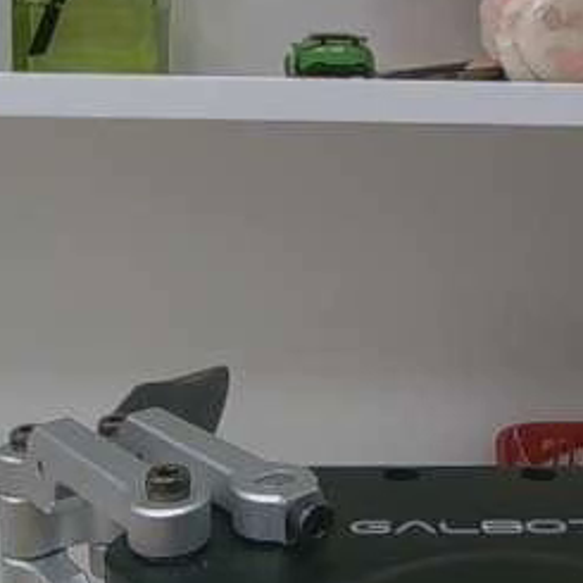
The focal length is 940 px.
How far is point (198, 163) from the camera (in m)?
0.626
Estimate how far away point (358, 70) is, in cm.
45.4
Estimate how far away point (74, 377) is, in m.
0.634
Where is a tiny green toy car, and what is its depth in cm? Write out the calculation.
Location: (327, 55)
Edge pixels: (289, 54), (372, 54)
Size in the image = 372 - 289 = 83 px
Physical size ≈ 4.1 cm
Depth = focal length × physical size / size in the image = 940 × 4.1 / 83 = 46.4 cm
